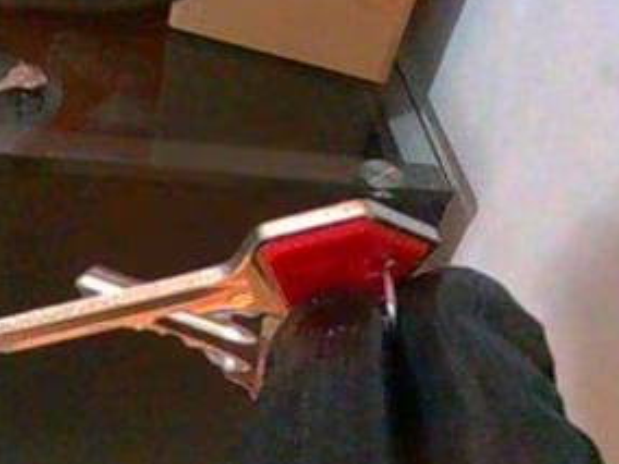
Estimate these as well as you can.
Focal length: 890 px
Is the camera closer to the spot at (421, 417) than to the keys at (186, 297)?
Yes
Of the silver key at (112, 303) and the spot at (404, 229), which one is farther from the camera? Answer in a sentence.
It would be the silver key at (112, 303).
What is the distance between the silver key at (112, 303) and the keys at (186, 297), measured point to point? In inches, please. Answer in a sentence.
My estimate is 0.5 inches.
